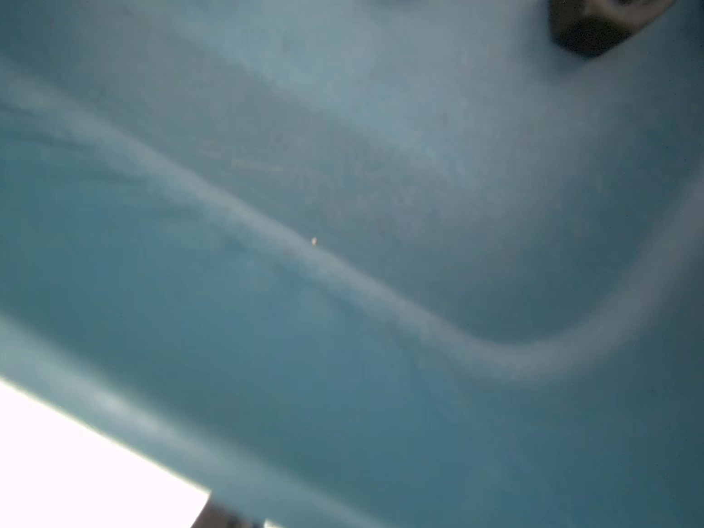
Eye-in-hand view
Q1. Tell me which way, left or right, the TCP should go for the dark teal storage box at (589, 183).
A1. Right.

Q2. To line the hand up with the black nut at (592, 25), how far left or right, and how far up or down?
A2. Right: 63mm, up: 104mm.

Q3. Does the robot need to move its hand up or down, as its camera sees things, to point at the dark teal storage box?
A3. Up.

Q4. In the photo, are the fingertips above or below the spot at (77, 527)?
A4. Above.

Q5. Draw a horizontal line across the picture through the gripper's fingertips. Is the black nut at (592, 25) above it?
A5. Yes.

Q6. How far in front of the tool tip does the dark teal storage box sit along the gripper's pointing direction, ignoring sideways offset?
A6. 21mm.

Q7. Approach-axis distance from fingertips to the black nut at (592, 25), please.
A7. 25mm.

